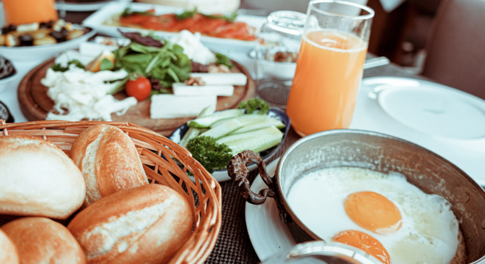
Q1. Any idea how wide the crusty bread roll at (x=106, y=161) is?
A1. 0.062 m

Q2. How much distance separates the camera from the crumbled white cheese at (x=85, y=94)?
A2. 0.544 m

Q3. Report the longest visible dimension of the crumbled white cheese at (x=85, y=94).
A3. 0.119 m

